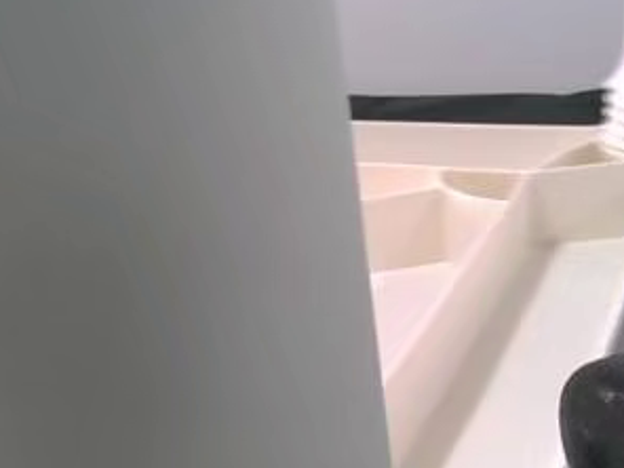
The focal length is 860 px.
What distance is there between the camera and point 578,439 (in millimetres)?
95

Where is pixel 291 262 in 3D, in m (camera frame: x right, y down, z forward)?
(-0.001, 0.002, 0.059)

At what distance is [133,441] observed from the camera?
0.056m

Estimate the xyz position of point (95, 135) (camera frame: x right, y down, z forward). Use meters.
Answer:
(-0.013, -0.006, 0.052)

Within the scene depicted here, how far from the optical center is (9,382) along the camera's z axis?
5.4 cm

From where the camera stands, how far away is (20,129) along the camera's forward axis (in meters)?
0.050

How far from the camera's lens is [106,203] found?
0.053 m

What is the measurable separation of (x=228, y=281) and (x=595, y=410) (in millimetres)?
52

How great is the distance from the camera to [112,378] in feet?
0.182

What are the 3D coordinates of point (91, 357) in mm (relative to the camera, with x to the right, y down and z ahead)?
(-14, 8, 55)

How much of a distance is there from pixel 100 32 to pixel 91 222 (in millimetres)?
11

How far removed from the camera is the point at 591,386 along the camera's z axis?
0.092m

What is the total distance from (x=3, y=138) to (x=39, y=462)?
0.021m

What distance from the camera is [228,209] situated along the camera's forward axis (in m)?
0.056

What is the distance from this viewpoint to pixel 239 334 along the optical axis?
0.058m
